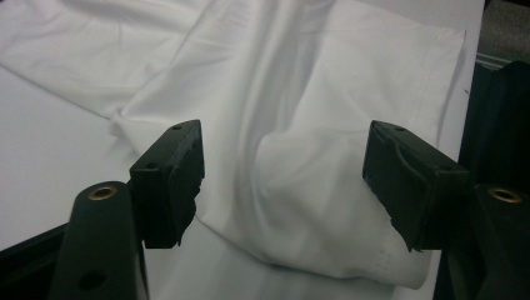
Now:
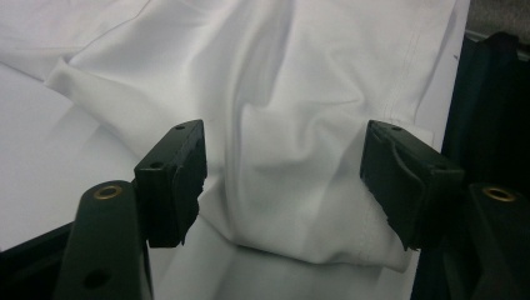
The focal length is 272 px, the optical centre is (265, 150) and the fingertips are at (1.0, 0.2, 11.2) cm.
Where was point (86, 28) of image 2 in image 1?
[135, 68]
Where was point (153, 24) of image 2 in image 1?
[185, 69]
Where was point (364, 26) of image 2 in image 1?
[380, 65]
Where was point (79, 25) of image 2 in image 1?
[129, 66]
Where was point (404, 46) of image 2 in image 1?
[416, 83]
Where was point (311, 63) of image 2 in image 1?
[330, 97]
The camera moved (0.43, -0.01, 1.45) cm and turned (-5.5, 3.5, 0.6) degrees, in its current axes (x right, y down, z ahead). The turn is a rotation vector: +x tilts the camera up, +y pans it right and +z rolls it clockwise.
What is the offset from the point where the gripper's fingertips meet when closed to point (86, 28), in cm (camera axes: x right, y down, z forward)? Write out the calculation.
In image 1: (135, 68)
Lens distortion: small
Corrected for the turn = (135, 68) rotated by (5.5, -3.5, -0.6) degrees = (108, 37)
Shift in x = 108 − 86 = 22 px
Pixels from centre = 108 − 265 = -157 px
Depth = (focal length × move right − pixels from centre × move ahead) / shift = (272 × 0.43 − (-157) × 1.45) / 22 = (116.96 − (-227.65)) / 22 = 344.61 / 22 = 15.7 cm
Right of the camera = (x − centre x) × depth / focal length = (86 − 265) × 15.7 / 272 = -10.3 cm
Down from the camera = (y − centre y) × depth / focal length = (28 − 150) × 15.7 / 272 = -7.0 cm
Offset = (right, down, depth) − fingertips = (-10.3, -7.0, 15.7) − (1.0, 0.2, 11.2) = (-11.3, -7.2, 4.5) cm
Would closing now pinch that exact spot? no
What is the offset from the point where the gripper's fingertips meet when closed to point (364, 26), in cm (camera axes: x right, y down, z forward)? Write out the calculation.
In image 1: (380, 65)
Lens distortion: small
Corrected for the turn = (380, 65) rotated by (5.5, -3.5, -0.6) degrees = (364, 37)
Shift in y = 37 − 26 = 11 px
Pixels from centre = 37 − 150 = -113 px
Depth = (focal length × move down − pixels from centre × move ahead) / shift = (272 × (-0.01) − (-113) × 1.45) / 11 = (-2.72 − (-163.85)) / 11 = 161.13 / 11 = 14.6 cm
Right of the camera = (x − centre x) × depth / focal length = (364 − 265) × 14.6 / 272 = 5.3 cm
Down from the camera = (y − centre y) × depth / focal length = (26 − 150) × 14.6 / 272 = -6.7 cm
Offset = (right, down, depth) − fingertips = (5.3, -6.7, 14.6) − (1.0, 0.2, 11.2) = (4.3, -6.9, 3.4) cm
Would closing now pinch that exact spot? no
